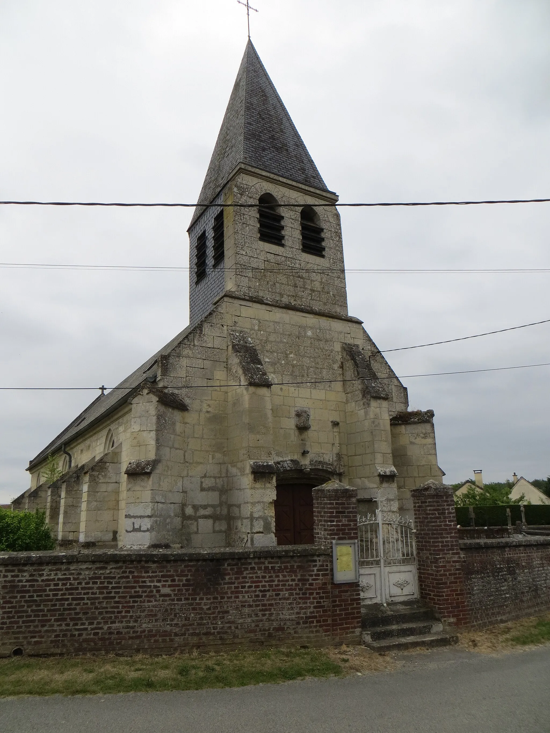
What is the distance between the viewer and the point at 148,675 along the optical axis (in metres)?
6.04

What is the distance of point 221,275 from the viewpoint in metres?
14.1

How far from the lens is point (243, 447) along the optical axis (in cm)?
1105

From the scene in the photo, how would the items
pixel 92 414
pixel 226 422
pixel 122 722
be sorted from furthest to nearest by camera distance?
pixel 92 414 → pixel 226 422 → pixel 122 722

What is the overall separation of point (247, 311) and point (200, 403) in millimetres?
2652

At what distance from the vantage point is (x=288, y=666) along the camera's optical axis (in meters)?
6.48

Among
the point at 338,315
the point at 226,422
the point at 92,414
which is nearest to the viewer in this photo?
the point at 226,422

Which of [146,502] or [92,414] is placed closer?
[146,502]

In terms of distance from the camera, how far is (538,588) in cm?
1006

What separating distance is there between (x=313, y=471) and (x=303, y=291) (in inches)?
188

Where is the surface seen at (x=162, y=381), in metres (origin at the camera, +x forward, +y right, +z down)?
(11.34, -2.39, 0.32)

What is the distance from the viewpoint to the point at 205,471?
1132 cm

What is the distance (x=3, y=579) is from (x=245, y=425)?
5516 mm

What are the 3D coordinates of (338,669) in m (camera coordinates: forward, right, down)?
(6.57, 0.78, 3.73)

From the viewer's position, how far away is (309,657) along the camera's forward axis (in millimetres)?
6820

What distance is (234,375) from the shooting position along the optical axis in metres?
11.9

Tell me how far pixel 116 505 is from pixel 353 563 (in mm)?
6947

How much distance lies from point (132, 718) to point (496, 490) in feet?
111

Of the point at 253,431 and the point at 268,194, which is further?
the point at 268,194

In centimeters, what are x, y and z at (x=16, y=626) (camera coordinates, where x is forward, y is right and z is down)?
(636, -308, 309)

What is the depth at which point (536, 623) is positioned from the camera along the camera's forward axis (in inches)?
364

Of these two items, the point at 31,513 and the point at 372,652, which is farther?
the point at 31,513

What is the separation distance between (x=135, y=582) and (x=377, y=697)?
124 inches
